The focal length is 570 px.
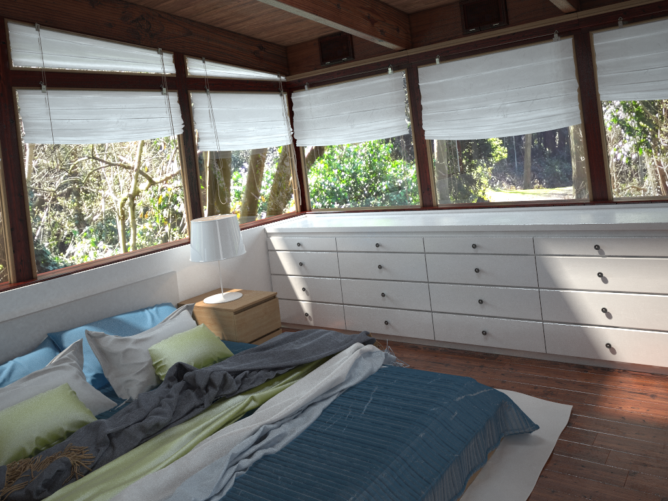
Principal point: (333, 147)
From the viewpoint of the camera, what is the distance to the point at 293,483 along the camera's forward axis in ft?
6.83

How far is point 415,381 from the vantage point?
2828mm

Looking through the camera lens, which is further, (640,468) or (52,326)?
(52,326)

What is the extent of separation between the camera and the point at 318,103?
5334mm

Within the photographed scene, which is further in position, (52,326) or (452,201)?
(452,201)

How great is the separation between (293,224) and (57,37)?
2.39 meters

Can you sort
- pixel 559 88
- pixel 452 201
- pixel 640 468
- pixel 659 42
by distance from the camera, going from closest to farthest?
pixel 640 468 → pixel 659 42 → pixel 559 88 → pixel 452 201

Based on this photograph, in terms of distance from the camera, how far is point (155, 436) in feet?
7.97

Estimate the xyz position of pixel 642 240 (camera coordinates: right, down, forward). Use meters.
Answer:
(1.76, 0.53, 3.24)

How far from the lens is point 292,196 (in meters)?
5.53

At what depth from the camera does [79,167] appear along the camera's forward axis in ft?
12.5

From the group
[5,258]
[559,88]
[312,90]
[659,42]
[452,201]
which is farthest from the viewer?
[312,90]

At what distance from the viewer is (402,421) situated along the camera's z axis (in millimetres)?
2444

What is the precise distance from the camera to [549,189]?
423cm

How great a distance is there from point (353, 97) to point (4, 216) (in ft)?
9.39

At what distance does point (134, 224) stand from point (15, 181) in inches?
34.8

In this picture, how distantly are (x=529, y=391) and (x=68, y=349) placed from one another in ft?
8.46

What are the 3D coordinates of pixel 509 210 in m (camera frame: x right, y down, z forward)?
(1.32, 0.48, 4.29)

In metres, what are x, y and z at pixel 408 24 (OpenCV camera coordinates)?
(0.64, -1.05, 4.86)

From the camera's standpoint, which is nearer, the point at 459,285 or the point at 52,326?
the point at 52,326

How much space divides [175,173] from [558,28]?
3049 millimetres

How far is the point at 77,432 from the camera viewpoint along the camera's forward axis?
245 centimetres

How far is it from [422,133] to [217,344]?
2.40 meters
